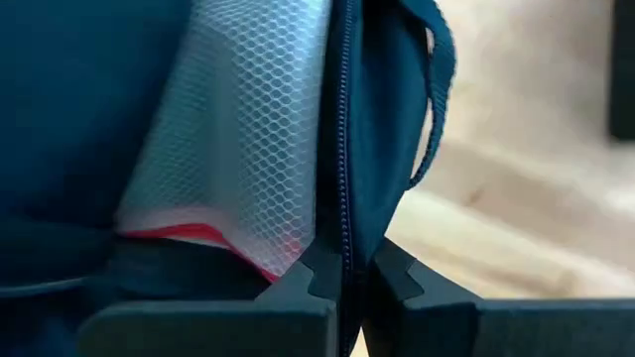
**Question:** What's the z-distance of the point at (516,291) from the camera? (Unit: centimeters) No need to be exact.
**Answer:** I'd say 25 cm.

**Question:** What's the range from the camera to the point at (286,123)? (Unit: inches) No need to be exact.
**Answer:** Approximately 4 in.

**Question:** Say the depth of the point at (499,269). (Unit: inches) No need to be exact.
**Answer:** I'd estimate 10 in.

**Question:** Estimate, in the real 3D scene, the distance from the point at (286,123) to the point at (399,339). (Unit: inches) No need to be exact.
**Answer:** Around 3 in, point to point.

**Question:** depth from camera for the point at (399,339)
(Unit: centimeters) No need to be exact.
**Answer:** 6 cm or so.

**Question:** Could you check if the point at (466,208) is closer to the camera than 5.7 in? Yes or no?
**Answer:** No

